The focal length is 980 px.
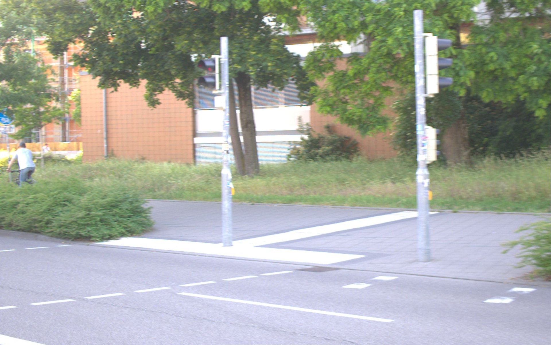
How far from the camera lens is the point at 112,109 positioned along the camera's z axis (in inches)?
1799

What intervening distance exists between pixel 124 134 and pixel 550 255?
35290mm

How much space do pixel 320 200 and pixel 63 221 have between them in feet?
22.4

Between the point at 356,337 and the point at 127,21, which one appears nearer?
the point at 356,337

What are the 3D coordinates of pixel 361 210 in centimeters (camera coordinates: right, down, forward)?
(193, 91, 2164)

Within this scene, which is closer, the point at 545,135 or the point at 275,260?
the point at 275,260

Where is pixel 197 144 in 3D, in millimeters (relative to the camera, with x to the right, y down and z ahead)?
(-3335, -1080, 43246)

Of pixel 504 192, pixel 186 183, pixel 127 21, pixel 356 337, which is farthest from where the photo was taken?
pixel 186 183

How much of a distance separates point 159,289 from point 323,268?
2.95 m

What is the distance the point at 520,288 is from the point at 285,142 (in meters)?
29.8

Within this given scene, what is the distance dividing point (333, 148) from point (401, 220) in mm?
19020

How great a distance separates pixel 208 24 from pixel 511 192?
8850 mm

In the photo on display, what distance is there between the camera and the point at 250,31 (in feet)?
77.9

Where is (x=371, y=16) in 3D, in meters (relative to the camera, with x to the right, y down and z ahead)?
(2.20, -3.41, 22.19)

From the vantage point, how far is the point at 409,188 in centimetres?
2240

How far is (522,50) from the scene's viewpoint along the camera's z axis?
74.4 ft

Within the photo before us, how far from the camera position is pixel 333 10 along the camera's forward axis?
22.1 m

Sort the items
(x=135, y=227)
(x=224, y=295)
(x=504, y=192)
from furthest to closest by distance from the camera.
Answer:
(x=504, y=192) → (x=135, y=227) → (x=224, y=295)

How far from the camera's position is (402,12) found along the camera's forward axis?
70.8 feet

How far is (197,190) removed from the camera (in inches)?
1103

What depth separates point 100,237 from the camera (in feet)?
60.7

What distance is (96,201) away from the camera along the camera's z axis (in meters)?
18.7

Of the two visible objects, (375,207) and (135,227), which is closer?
(135,227)
